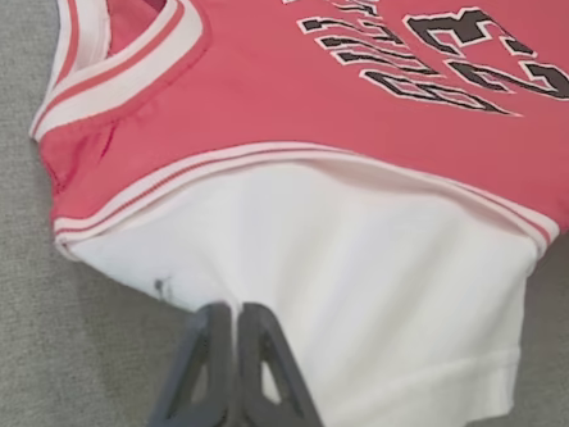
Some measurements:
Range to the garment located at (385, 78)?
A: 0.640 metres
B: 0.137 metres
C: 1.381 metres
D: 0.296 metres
D
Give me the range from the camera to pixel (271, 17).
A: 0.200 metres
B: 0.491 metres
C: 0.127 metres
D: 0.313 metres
D
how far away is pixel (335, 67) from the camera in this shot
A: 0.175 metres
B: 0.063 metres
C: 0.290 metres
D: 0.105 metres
C
